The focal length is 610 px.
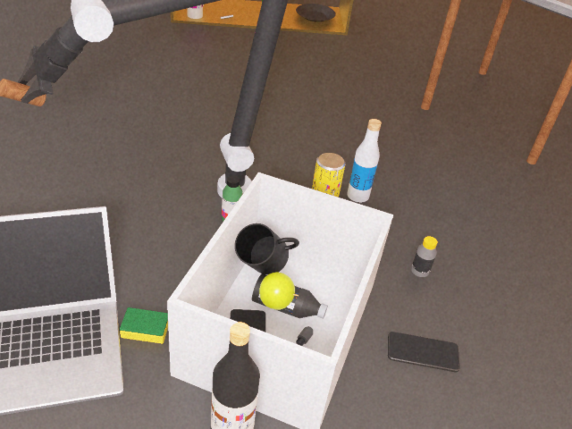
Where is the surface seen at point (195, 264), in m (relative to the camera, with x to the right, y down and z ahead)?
(-0.163, 0.091, 1.102)

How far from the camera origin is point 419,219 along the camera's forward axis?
1601 mm

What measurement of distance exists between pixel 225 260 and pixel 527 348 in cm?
66.9

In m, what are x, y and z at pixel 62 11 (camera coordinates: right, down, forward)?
(-0.846, -0.769, 2.301)

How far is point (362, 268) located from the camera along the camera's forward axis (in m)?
1.369

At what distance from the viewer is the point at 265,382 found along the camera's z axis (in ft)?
3.527

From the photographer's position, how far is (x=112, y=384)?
3.732 feet

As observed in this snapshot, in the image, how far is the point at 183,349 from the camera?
3.626 ft

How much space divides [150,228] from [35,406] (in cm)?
50.9

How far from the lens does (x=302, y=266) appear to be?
142.7 cm

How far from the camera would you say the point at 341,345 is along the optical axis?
100.3 centimetres

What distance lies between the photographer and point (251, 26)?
7.678ft

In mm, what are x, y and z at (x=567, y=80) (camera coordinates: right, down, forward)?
(752, -357, 1660)

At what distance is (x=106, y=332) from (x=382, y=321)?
1.896 feet

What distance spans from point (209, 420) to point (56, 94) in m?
1.203

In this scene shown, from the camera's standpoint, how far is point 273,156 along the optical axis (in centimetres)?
174.2

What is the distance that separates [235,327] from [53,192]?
0.842 metres
